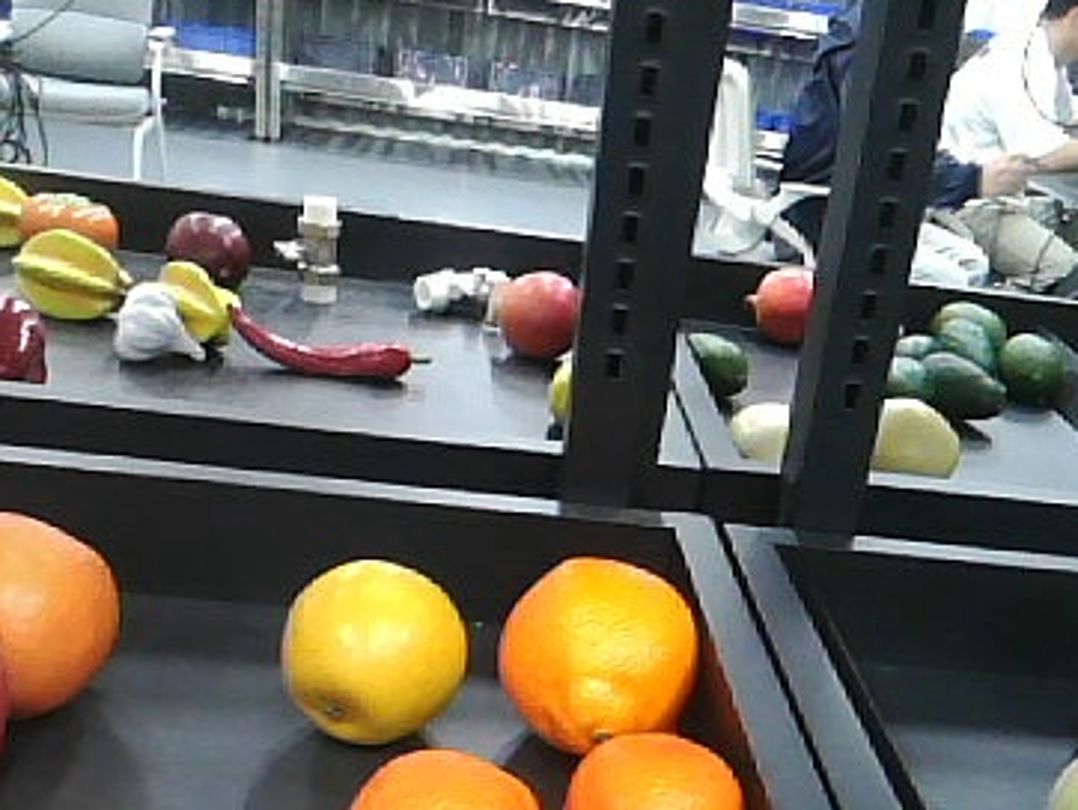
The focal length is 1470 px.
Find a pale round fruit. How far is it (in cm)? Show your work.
Location: (370, 638)
Edge pixels: (281, 652), (466, 652)
Apparent span = 466 - 281 = 185 px
Actual span ~ 8.2 cm
Depth = focal length * actual span / apparent span = 1470 * 8.2 / 185 = 65.2 cm
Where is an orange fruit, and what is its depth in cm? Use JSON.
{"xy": [40, 588], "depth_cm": 62.9}
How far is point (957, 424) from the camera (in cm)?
135.1
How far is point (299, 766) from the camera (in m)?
0.659
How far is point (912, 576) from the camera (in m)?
0.832
